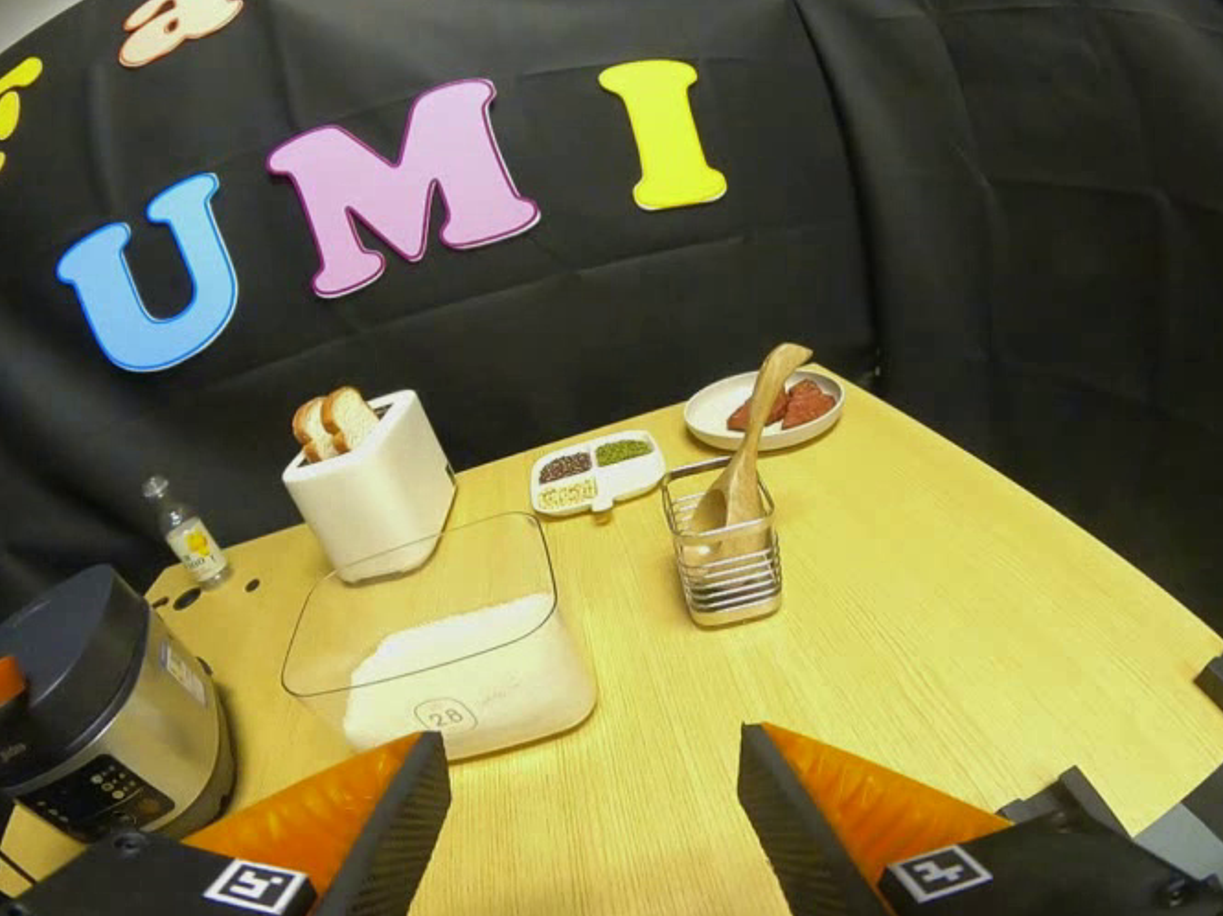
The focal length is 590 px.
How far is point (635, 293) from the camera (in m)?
0.866
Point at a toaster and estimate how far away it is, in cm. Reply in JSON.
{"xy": [370, 484], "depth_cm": 56.3}
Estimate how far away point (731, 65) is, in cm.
75.9
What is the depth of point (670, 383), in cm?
93.7
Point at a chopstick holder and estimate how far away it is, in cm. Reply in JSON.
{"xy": [723, 547], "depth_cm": 38.8}
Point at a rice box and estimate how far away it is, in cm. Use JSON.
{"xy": [462, 668], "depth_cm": 32.3}
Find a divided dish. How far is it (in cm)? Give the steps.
Position in the image: (600, 469)
Edges: (530, 496), (662, 456)
Span in the image = sqrt((662 - 530)^2 + (496 - 456)^2) = 138 px
Physical span: about 16.1 cm
Distance = focal length * physical span / span in the image = 590 * 16.1 / 138 = 68.8 cm
